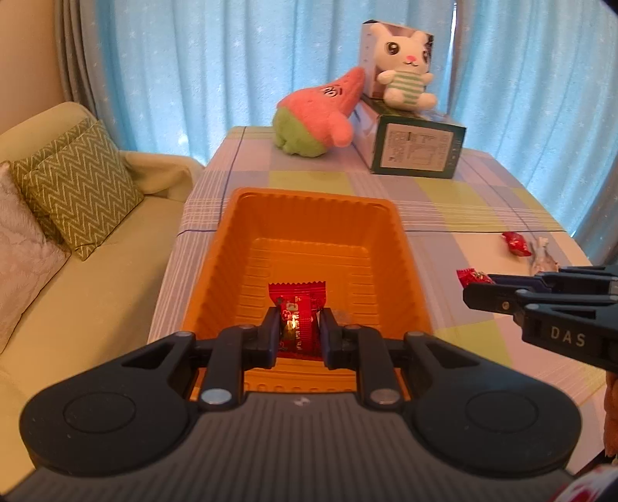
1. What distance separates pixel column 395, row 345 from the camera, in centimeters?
Around 9 centimetres.
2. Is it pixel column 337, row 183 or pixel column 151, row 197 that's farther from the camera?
Pixel column 151, row 197.
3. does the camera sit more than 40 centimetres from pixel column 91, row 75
Yes.
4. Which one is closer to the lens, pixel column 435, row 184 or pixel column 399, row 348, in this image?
Pixel column 399, row 348.
